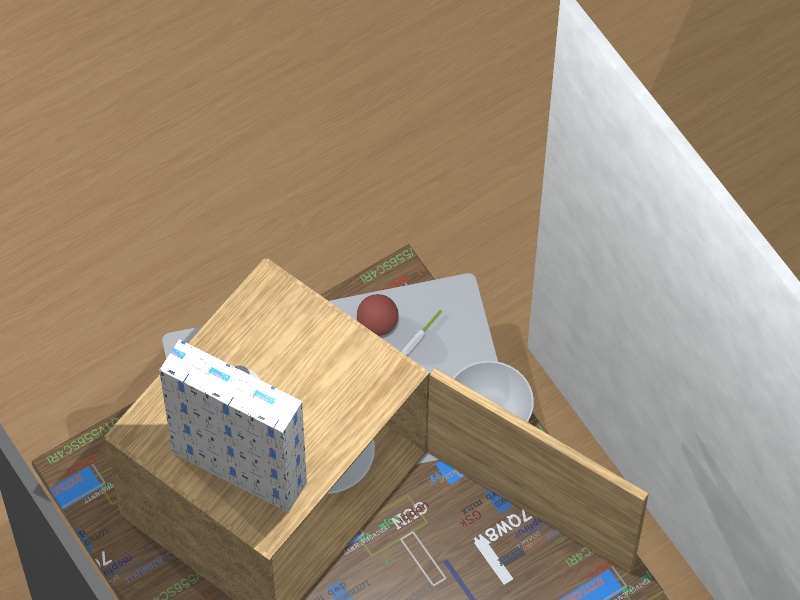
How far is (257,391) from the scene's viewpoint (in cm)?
419.5

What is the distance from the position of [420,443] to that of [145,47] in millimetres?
1488

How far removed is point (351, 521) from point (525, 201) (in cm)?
124.2

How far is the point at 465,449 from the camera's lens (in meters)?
4.677

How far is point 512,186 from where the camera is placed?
5.815 meters

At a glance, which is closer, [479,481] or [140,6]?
[479,481]

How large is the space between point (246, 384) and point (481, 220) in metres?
1.646

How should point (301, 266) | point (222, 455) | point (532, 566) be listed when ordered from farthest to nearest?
point (301, 266), point (532, 566), point (222, 455)

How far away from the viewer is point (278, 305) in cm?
457.4

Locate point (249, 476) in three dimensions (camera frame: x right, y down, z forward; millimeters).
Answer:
(-216, 254, 4378)

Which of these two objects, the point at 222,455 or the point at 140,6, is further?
the point at 140,6

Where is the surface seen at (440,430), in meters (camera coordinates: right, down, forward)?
(0.062, 0.200, 4.674)

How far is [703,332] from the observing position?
477.9 cm

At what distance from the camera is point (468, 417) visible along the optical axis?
4.568m

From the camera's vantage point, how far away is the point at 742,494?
16.443ft

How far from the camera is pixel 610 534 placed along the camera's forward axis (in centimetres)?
461.0

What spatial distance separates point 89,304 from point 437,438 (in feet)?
3.926
